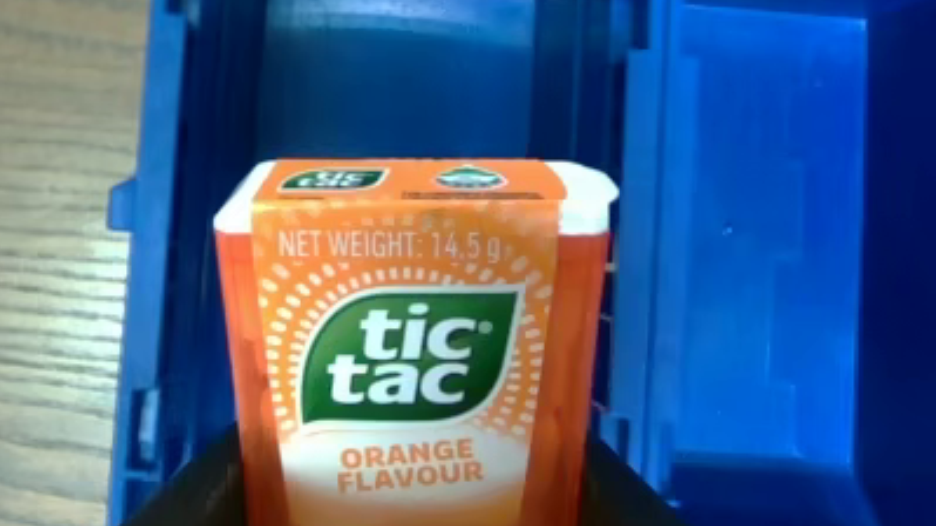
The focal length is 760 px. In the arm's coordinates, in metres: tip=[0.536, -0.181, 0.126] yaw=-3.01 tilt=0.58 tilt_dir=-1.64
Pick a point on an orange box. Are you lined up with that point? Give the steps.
Orange box: pixel (418, 381)
Where the gripper would land: (398, 474)
Gap right in the image: about 0.000 m
Gap up in the image: about 0.015 m
Image right, in the arm's axes = (cos(yaw), sin(yaw)) = (cos(-3.01), sin(-3.01)) = (-0.991, -0.131)
Image up, in the arm's axes = (-sin(yaw), cos(yaw)) = (0.131, -0.991)
Move = gap right * image right + gap up * image up = 0.000 * (-0.991, -0.131) + 0.015 * (0.131, -0.991) = (0.002, -0.015) m
Target = tip + move = (0.536, -0.181) + (0.002, -0.015) = (0.538, -0.196) m
Length of the move = sqrt(0.002^2 + (-0.015)^2) = 0.015 m
Lined up (within 0.02 m)? 0.015 < 0.02, so yes
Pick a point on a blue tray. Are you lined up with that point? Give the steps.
Blue tray: pixel (648, 27)
Where the gripper would land: (398, 474)
Gap right in the image: about 0.049 m
Gap up in the image: about 0.072 m
Image right, in the arm's axes = (cos(yaw), sin(yaw)) = (cos(-3.01), sin(-3.01)) = (-0.991, -0.131)
Image up, in the arm's axes = (-sin(yaw), cos(yaw)) = (0.131, -0.991)
Move = gap right * image right + gap up * image up = 0.049 * (-0.991, -0.131) + 0.072 * (0.131, -0.991) = (-0.039, -0.078) m
Target = tip + move = (0.536, -0.181) + (-0.039, -0.078) = (0.497, -0.259) m
Length of the move = sqrt((-0.039)^2 + (-0.078)^2) = 0.087 m
Lined up (within 0.02 m)? 0.087 >= 0.02, so no
